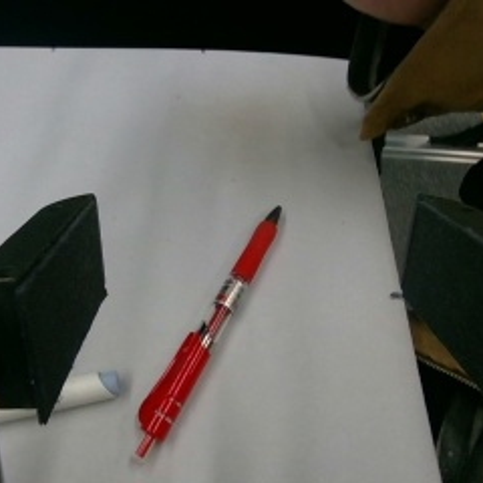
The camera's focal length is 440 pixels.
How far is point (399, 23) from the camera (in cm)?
23.1
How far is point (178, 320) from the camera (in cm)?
22.0
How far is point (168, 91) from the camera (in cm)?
32.9
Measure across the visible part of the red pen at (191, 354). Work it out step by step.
Real span ≈ 14.2 cm
Edge pixels: (135, 453), (274, 210)
Span in the image = √((274 − 135)² + (453 − 210)²) = 280 px
